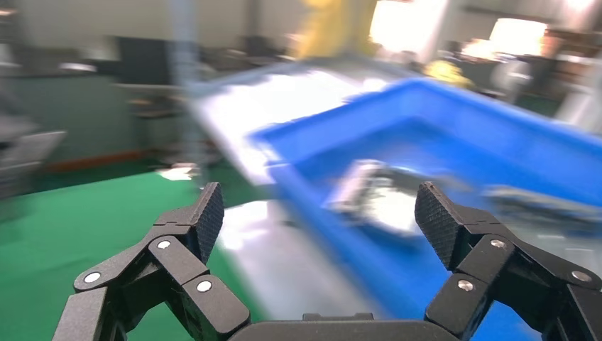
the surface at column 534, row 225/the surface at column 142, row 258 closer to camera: the surface at column 142, row 258
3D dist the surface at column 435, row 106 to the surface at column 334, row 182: 254 mm
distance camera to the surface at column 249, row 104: 633 mm
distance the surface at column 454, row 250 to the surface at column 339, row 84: 666 mm
